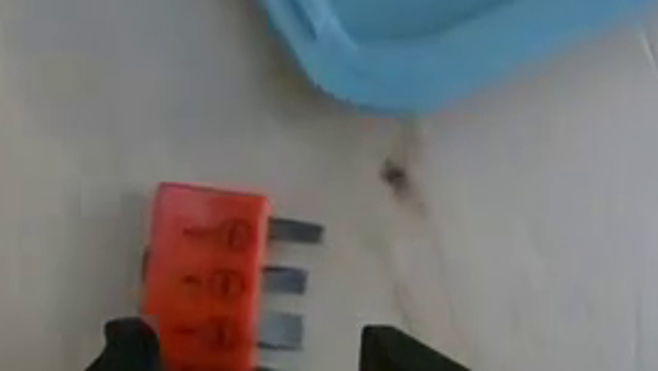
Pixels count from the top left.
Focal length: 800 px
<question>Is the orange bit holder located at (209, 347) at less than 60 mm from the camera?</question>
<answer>no</answer>
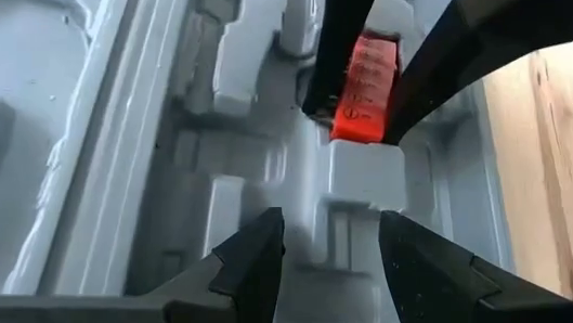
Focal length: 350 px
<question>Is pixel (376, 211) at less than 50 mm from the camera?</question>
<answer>no</answer>
